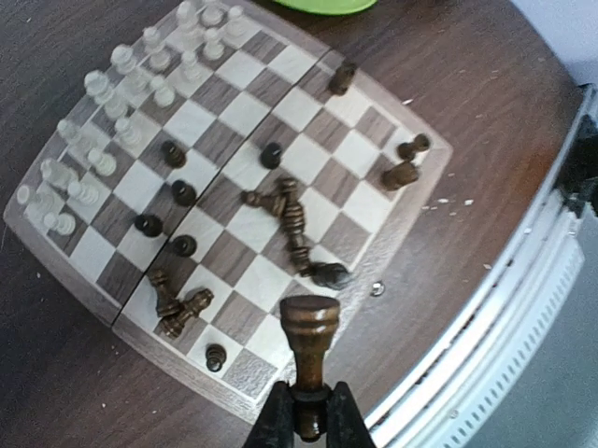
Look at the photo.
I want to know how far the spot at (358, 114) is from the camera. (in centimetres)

24.3 cm

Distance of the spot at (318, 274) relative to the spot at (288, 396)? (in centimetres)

13.0 cm

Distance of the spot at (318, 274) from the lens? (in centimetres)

21.0 cm

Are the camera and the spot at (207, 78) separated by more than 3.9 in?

yes

